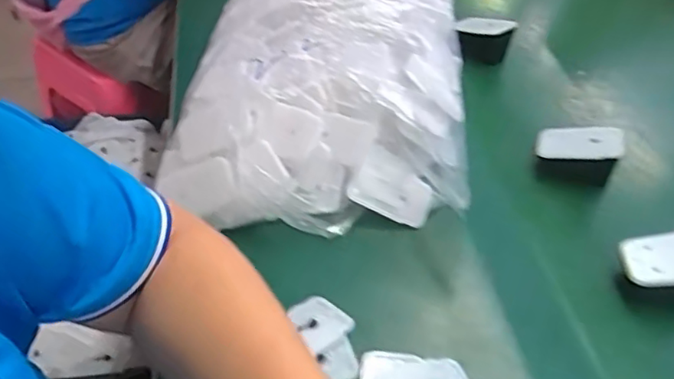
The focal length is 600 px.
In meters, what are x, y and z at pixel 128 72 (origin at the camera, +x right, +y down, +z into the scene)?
(-0.347, -0.195, 0.987)

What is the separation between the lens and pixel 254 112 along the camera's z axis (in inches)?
19.75

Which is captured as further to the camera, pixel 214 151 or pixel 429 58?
pixel 429 58

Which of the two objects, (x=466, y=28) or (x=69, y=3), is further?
(x=69, y=3)

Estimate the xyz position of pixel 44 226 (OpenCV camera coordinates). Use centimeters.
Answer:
(-13.0, 1.6, 26.1)

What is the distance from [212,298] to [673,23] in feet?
2.915

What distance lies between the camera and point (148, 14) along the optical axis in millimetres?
925

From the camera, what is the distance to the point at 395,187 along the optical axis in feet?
1.685

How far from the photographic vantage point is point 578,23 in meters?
1.096

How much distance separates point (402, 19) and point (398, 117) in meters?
0.101

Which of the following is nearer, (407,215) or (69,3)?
(407,215)

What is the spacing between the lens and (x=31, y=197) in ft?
0.841

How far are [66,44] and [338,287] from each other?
77.1cm

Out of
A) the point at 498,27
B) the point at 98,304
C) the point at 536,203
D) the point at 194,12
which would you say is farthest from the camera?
the point at 194,12

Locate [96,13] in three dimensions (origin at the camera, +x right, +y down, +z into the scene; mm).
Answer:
(-385, -283, 950)

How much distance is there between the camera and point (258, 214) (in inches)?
19.05

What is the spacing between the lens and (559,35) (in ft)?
3.735

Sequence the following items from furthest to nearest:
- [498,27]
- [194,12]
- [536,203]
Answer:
[194,12]
[498,27]
[536,203]

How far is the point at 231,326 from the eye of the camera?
0.930ft

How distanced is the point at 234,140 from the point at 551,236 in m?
0.276

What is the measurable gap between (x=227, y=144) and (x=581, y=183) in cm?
31.6

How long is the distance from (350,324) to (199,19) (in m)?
0.630

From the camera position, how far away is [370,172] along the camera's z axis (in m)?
0.509
